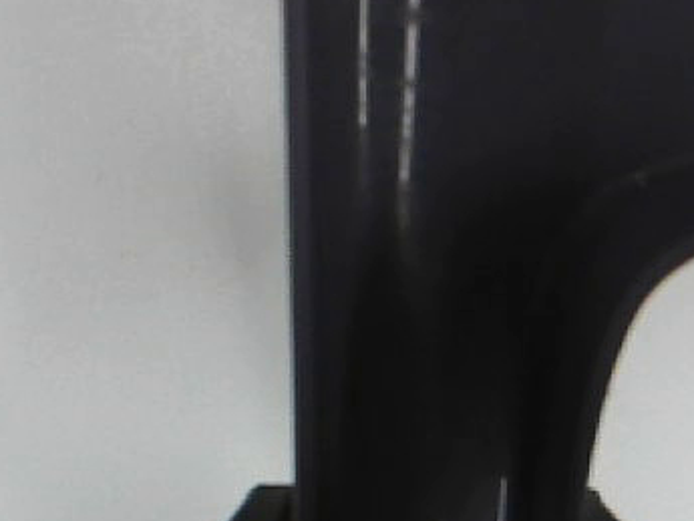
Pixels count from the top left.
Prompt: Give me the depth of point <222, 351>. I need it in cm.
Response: Approximately 20.5 cm

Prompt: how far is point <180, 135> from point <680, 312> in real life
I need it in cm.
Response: Approximately 11.1 cm

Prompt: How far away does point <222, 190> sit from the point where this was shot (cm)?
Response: Approximately 19.6 cm

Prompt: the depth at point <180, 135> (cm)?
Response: Approximately 19.3 cm

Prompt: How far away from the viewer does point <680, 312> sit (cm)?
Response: Approximately 21.0 cm

